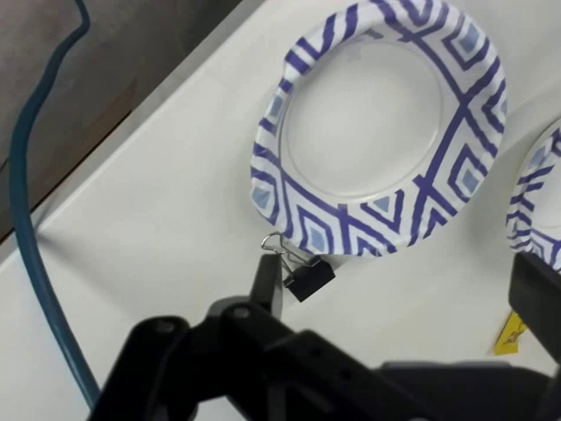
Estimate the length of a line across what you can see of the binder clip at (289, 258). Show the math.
Real span ≈ 5.4 cm
Edge pixels: (266, 236), (320, 288)
Span in the image = √((320 - 266)² + (288 - 236)²) = 75 px
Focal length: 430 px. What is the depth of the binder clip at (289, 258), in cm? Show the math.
Distance from the camera = focal length × real span / span in the image = 430 × 5.4 / 75 = 31.0 cm
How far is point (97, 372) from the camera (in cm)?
30.8
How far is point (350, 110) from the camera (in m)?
0.252
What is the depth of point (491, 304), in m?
0.401
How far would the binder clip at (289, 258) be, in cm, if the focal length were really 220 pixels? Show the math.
Distance from the camera = focal length × real span / span in the image = 220 × 5.4 / 75 = 15.8 cm
